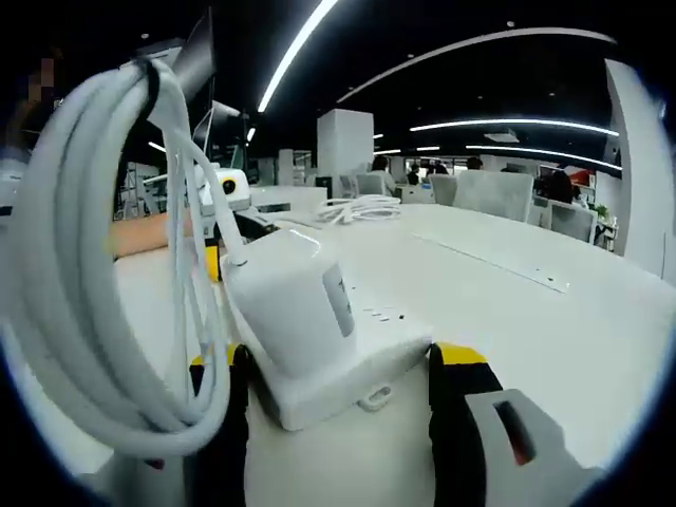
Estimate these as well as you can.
Q: How far apart, point to point, are the white boxy charger @ (290, 306) and the spot at (479, 181), in centimetres? No need to be exact. Leave out the unit.
A: 123
Q: Which has more distance from the camera: the white boxy charger @ (290, 306) or the spot at (333, 129)?
A: spot at (333, 129)
Q: Find the distance between the spot at (483, 336) and the camera. [centimetres] No need to be exact. Leave out the unit.
A: 13
Q: What is the depth value of the spot at (255, 104), in centimetres? No need to be exact. Leave out the unit.
A: 398
Q: I'd like to know which is nearer the camera: the spot at (479, 181) or the spot at (449, 250).
A: spot at (449, 250)
Q: Please compute the straight-line distance between the spot at (255, 104) and the spot at (449, 250). [centimetres] No need to be exact. Leave out the unit.
A: 535
Q: What's the depth to the spot at (467, 406), in centimetres? No need to be exact. Leave out the unit.
A: 5
